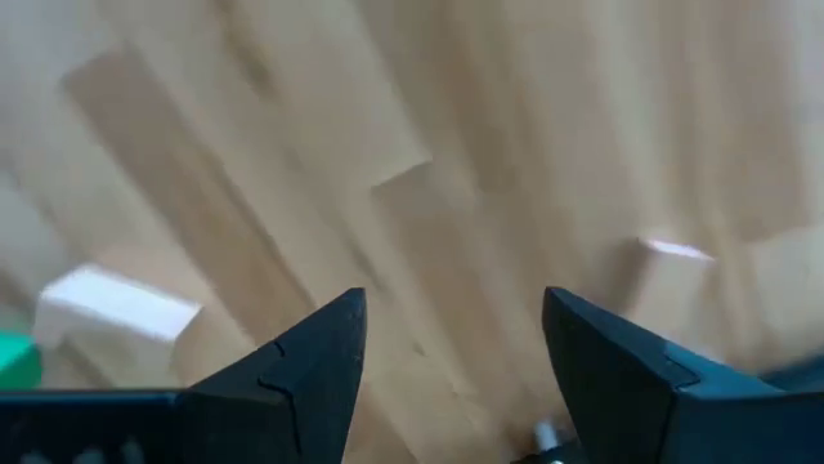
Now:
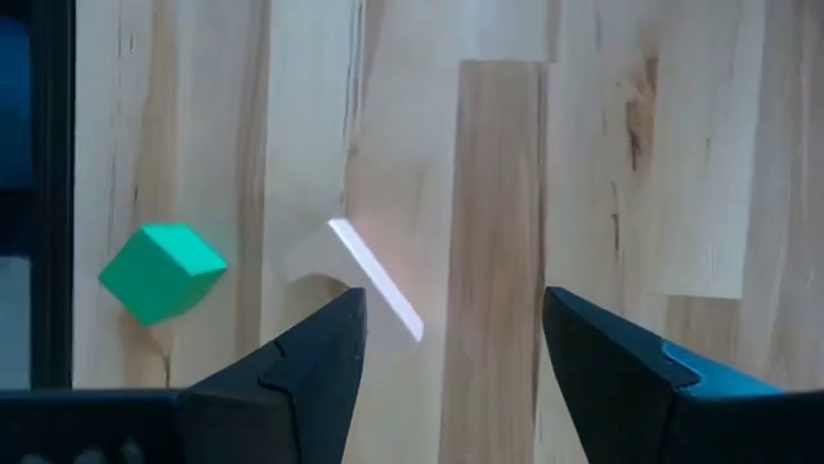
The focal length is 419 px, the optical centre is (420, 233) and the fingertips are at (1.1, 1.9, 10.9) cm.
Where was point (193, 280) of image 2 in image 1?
[2, 375]
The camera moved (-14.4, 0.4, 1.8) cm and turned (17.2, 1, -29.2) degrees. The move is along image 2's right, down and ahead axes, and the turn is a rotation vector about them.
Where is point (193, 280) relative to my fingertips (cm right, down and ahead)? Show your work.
In image 1: (2, 375)
Lens distortion: small
Corrected for the turn = (2, 375) rotated by (-17.2, -1, 29.2) degrees = (-94, 269)
Parallax in x = -94 - 193 = -287 px
Pixels from centre = -94 - 420 = -514 px
Depth = (focal length * move right - pixels from centre * move ahead) / parallax = (419 * (-14.4) - (-514) * 1.8) / (-287) = (-6033.6 - (-925.2)) / (-287) = -5108.4 / (-287) = 17.8 cm
Right of the camera = (x - centre x) * depth / focal length = (193 - 420) * 17.8 / 419 = -9.6 cm
Down from the camera = (y - centre y) * depth / focal length = (280 - 233) * 17.8 / 419 = 2.0 cm
Offset = (right, down, depth) - fingertips = (-9.6, 2.0, 17.8) - (1.1, 1.9, 10.9) = (-10.7, 0.1, 6.9) cm
Would the fingertips close on that exact spot? no
